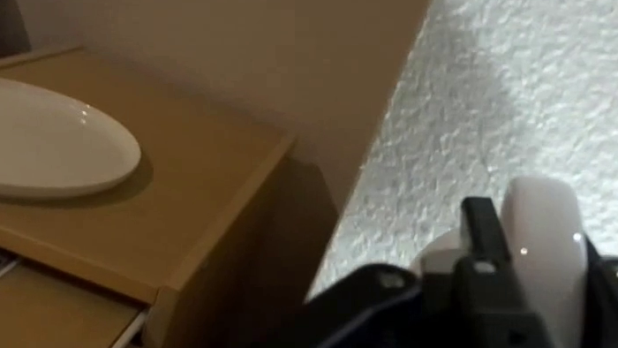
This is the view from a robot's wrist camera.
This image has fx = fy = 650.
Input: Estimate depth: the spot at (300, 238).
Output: ~104.7 centimeters
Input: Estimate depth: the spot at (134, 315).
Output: ~56.6 centimeters
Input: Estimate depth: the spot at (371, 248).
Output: ~29.4 centimeters
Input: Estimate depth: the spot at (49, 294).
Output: ~56.7 centimeters
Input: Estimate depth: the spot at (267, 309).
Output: ~109.5 centimeters
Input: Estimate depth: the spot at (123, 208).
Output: ~67.0 centimeters
